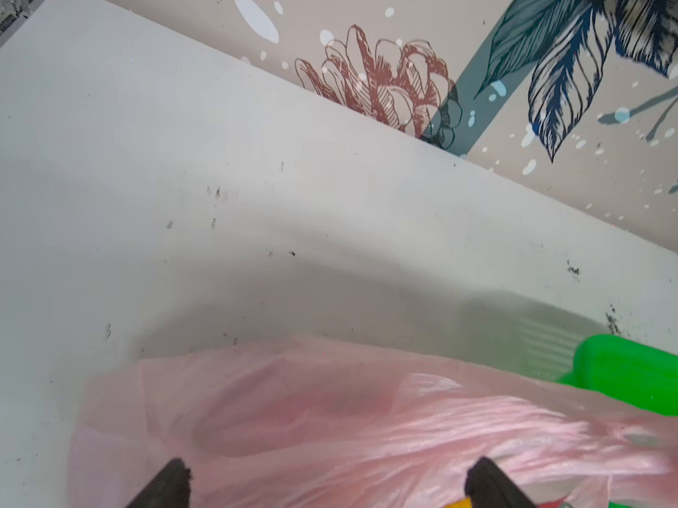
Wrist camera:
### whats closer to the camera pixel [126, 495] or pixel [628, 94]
Pixel [126, 495] is nearer the lens.

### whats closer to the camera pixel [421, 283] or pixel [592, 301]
Pixel [421, 283] is nearer the lens.

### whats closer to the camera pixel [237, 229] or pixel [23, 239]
Pixel [23, 239] is nearer the lens.

